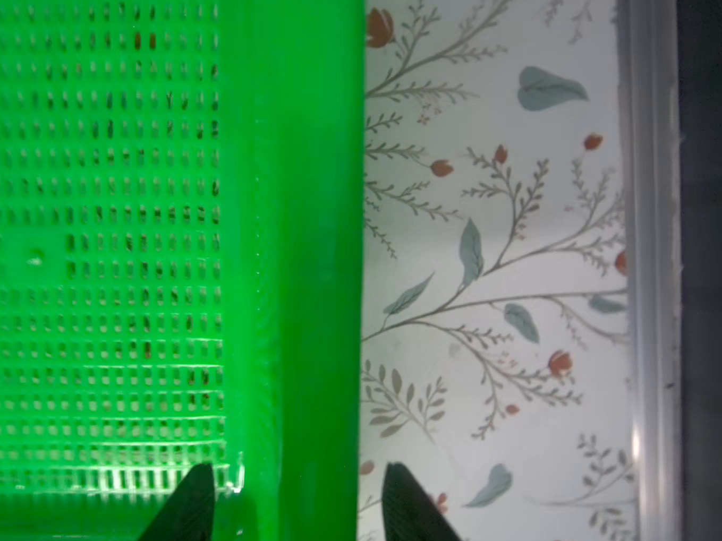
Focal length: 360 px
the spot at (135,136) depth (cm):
14.7
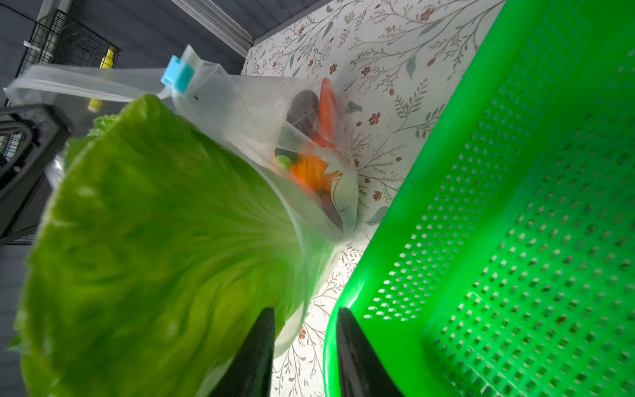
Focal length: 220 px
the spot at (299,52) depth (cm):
47.1
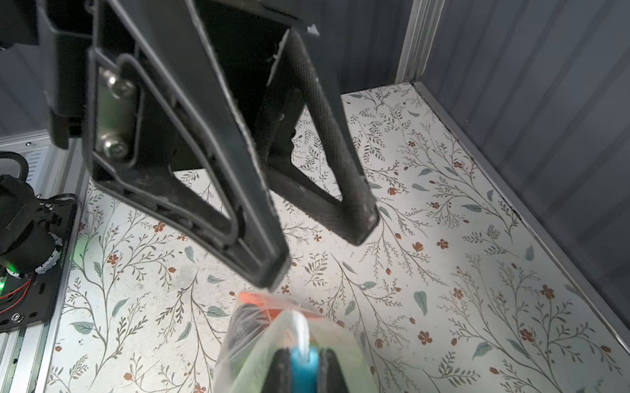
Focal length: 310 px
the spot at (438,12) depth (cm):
66.4
